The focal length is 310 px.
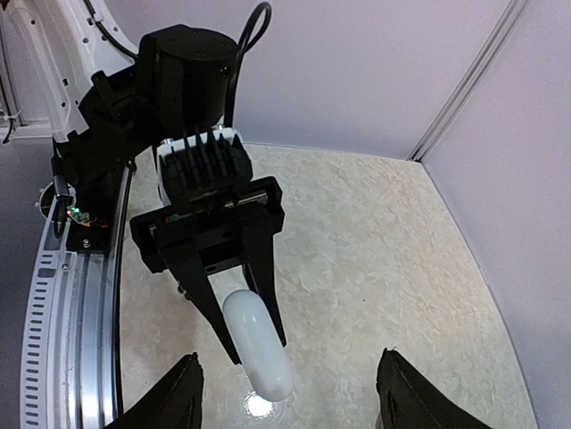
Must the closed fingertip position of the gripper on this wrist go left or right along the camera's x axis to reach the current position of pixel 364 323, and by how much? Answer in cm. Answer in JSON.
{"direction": "right", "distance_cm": 11.8}

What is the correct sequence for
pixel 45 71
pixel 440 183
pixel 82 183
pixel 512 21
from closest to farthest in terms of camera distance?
1. pixel 45 71
2. pixel 82 183
3. pixel 512 21
4. pixel 440 183

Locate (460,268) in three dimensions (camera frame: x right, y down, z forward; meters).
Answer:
(0.373, 0.118, 0.573)

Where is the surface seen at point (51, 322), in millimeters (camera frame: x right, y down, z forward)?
(-304, 140, 294)

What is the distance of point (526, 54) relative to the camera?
1.498ft

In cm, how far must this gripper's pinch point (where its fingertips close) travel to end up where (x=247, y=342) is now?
6.1

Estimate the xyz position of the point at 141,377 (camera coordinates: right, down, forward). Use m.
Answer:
(-0.174, 0.196, 0.300)

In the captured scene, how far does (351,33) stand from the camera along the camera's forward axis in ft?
1.656

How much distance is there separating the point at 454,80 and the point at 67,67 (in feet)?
2.563

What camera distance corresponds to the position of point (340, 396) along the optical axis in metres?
0.354

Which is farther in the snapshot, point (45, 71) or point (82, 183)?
point (82, 183)

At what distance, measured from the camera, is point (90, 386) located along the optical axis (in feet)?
0.882

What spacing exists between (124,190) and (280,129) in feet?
1.214

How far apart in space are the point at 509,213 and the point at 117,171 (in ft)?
2.536

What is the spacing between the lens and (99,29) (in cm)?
20.2

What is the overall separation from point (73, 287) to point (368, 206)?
539mm

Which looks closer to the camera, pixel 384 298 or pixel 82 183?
pixel 82 183

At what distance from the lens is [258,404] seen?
0.322 meters

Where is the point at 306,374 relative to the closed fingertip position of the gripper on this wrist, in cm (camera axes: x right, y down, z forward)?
(2.5, 16.0, 27.0)

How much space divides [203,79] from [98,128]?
0.128 metres

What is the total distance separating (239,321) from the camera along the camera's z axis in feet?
0.500

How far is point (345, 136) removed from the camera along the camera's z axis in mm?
732

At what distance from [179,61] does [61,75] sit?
0.689 feet

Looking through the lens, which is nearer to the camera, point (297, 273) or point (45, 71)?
point (45, 71)

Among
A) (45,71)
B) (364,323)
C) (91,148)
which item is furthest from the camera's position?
(364,323)

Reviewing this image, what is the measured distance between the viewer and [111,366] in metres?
0.294

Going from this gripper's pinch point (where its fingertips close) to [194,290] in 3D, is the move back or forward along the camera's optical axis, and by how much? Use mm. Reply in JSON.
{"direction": "forward", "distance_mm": 70}
